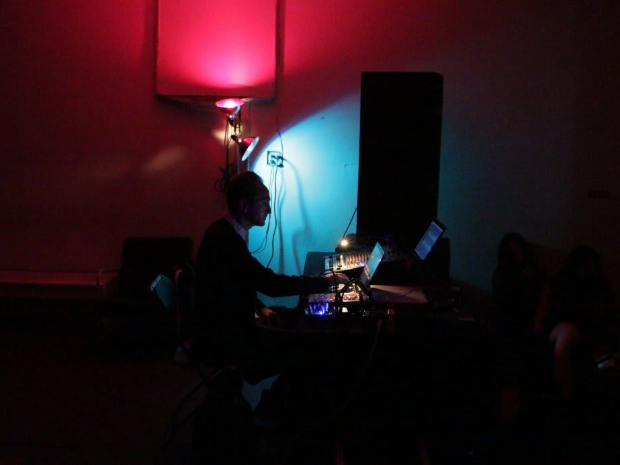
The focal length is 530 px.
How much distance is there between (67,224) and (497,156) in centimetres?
341

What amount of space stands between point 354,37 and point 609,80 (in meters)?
1.76

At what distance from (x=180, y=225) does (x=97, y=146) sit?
3.04 feet

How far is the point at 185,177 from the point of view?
4.19 m

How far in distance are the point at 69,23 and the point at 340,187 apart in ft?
8.25

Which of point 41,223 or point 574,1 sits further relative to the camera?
point 41,223

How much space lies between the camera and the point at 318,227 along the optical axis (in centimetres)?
409

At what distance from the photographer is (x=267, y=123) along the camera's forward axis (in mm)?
4071

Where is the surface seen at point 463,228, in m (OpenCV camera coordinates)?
(1.11, -0.03, 3.86)

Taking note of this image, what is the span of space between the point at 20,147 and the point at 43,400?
7.57ft

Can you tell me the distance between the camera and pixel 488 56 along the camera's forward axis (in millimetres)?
3755

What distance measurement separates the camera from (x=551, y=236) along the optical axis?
379 cm

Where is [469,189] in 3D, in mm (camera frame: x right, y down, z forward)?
(1138, -311, 3830)

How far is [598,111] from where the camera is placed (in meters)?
3.68

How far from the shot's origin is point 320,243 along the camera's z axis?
4.10 metres

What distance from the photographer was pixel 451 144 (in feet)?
12.6

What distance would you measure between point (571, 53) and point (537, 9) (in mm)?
379

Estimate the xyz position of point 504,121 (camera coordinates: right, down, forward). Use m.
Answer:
(1.36, -0.78, 3.77)

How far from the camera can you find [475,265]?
12.8ft
